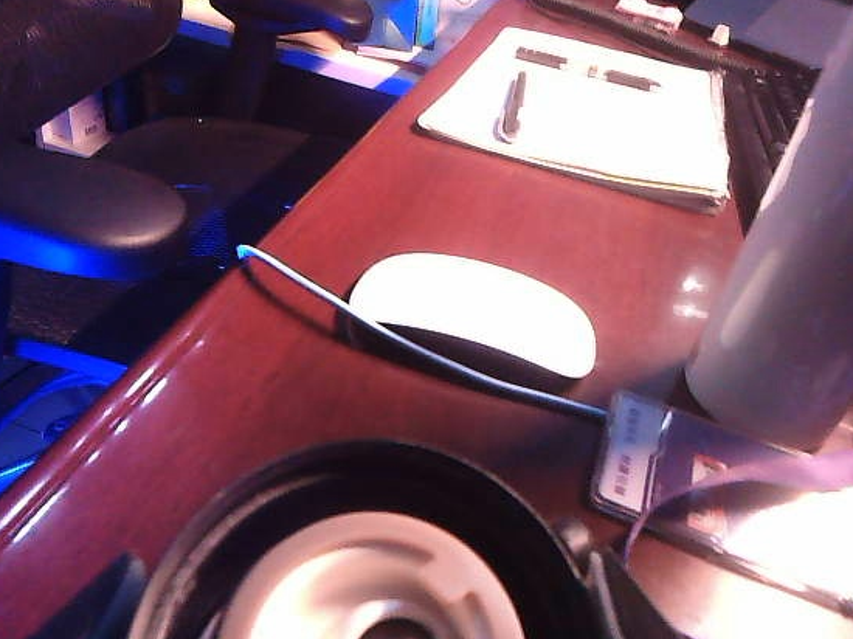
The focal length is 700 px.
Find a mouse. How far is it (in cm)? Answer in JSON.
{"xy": [472, 312], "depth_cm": 32.0}
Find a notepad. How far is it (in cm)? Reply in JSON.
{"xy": [582, 113], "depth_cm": 56.5}
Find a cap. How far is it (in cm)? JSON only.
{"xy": [363, 574], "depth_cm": 10.0}
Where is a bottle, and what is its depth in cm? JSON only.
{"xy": [819, 216], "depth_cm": 25.0}
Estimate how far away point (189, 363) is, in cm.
28.3
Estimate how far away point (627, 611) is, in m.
0.086
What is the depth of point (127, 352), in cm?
63.2
